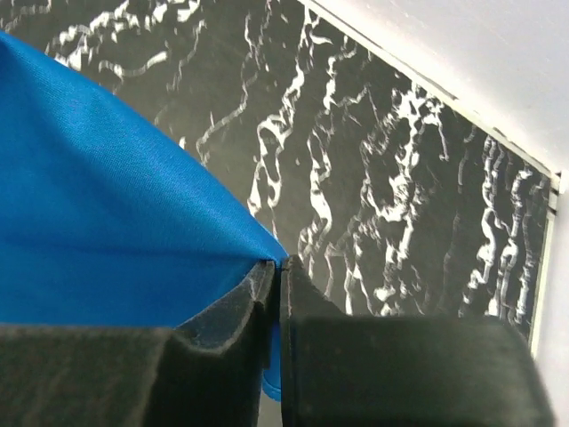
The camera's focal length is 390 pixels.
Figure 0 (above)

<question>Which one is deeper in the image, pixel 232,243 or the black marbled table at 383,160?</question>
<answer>black marbled table at 383,160</answer>
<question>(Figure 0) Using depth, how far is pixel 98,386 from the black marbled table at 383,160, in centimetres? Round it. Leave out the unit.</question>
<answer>37</answer>
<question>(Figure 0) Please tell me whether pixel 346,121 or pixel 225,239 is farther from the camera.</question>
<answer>pixel 346,121</answer>
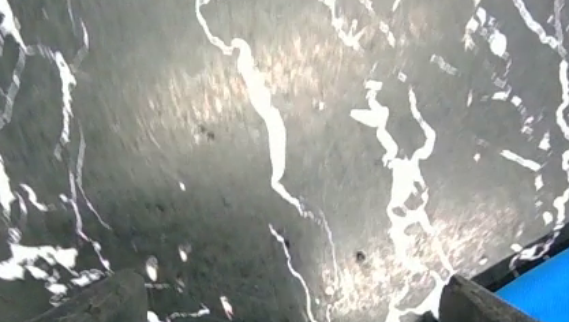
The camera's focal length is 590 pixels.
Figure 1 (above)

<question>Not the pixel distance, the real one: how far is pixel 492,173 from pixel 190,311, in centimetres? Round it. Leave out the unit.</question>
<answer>12</answer>
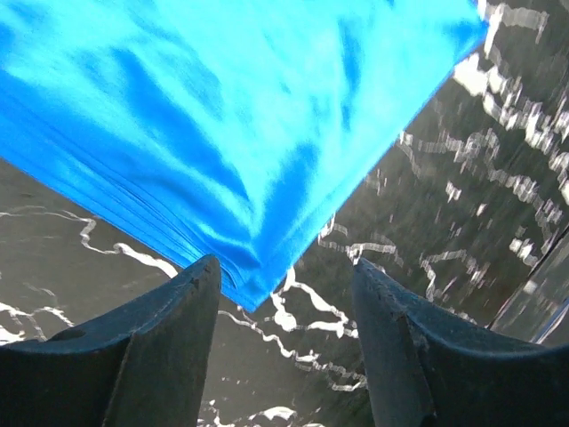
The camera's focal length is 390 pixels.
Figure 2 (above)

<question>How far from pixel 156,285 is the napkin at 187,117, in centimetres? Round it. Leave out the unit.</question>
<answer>11</answer>
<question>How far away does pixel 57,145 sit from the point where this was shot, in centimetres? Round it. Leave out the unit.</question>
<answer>21</answer>
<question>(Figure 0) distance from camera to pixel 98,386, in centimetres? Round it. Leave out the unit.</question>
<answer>3</answer>
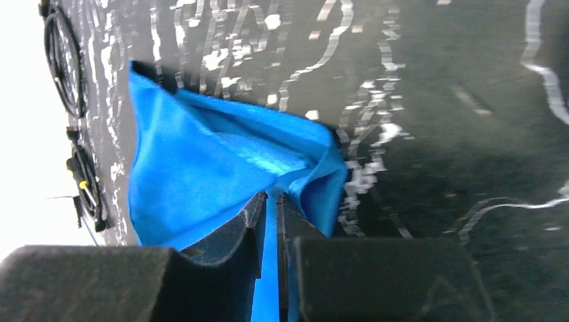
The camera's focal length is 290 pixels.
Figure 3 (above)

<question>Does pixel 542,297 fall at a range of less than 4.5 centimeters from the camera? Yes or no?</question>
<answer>No.</answer>
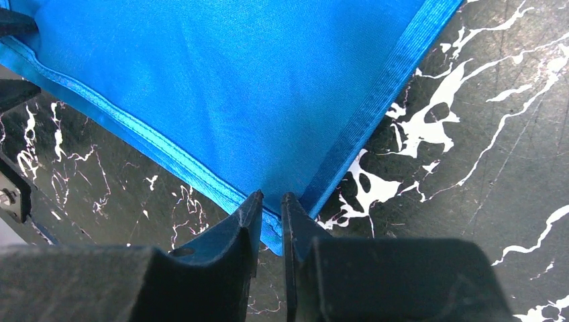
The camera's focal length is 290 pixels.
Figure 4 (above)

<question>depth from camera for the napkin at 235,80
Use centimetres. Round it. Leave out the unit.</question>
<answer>14</answer>
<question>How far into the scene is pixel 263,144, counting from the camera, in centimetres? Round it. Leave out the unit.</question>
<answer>15</answer>
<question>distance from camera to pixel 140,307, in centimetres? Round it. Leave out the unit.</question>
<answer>3</answer>
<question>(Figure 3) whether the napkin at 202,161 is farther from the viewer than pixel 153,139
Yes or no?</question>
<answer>No.</answer>
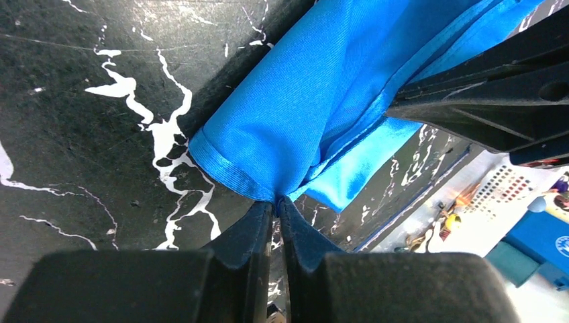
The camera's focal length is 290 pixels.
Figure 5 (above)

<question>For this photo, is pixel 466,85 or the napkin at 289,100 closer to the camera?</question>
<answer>napkin at 289,100</answer>
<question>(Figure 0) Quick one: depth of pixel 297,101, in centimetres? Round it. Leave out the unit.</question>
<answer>35</answer>
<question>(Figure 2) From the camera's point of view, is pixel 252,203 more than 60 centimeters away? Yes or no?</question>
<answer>No.</answer>
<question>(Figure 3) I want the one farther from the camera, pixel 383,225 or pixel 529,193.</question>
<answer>pixel 383,225</answer>
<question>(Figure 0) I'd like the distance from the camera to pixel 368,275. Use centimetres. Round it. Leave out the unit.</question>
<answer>36</answer>
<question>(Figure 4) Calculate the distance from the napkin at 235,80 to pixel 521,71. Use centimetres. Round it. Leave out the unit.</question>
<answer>11</answer>
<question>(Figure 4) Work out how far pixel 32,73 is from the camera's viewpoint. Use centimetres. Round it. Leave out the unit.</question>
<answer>19</answer>
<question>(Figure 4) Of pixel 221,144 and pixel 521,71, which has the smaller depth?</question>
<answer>pixel 521,71</answer>
